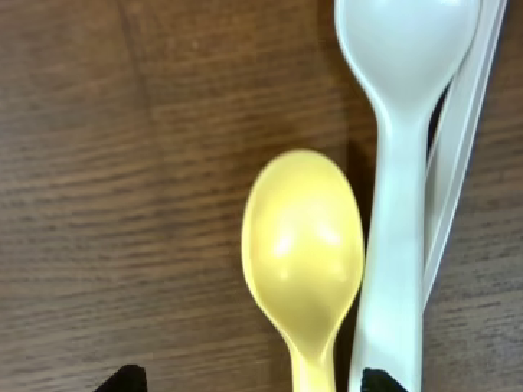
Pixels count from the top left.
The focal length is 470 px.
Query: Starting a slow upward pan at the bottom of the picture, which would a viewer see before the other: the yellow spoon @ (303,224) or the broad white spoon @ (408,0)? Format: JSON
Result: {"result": "the yellow spoon"}
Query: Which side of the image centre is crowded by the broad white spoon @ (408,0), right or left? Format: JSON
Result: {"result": "right"}
